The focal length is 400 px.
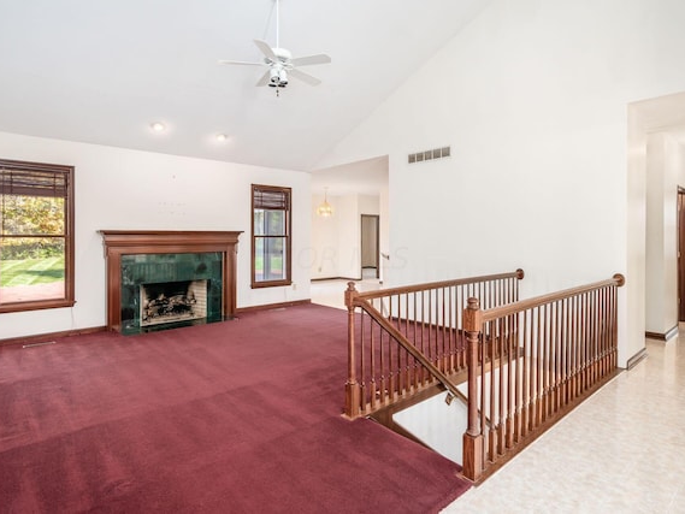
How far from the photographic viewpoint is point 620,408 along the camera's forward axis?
331 centimetres

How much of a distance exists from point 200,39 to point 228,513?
4379 mm

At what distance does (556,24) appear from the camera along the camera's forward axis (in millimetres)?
4504

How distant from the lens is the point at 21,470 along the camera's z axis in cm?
233

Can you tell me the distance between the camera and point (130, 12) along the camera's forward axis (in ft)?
12.3

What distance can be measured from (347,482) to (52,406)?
2.59 metres

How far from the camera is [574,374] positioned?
345 cm

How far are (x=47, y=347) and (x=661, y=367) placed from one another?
7.07 meters

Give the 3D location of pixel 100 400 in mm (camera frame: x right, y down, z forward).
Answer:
(-2062, 1220, 3368)

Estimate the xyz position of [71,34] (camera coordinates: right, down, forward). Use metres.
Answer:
(-2.63, -2.16, 3.82)

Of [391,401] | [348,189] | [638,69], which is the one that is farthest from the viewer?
[348,189]

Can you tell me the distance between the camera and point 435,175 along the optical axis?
5.79 metres

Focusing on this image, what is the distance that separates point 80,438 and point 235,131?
4.67m

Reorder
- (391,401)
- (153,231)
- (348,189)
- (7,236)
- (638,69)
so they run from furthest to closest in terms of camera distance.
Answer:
(348,189)
(153,231)
(7,236)
(638,69)
(391,401)

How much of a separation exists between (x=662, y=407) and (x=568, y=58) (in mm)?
3545

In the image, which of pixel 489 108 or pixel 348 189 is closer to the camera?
pixel 489 108

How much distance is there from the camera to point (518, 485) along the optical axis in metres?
2.29

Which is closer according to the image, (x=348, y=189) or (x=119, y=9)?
(x=119, y=9)

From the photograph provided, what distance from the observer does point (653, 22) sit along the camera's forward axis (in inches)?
153

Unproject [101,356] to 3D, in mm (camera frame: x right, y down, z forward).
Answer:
(-2796, 1159, 4589)

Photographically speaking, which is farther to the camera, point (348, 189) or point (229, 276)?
point (348, 189)

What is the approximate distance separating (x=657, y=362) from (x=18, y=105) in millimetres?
7733

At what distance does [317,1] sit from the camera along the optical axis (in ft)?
13.9
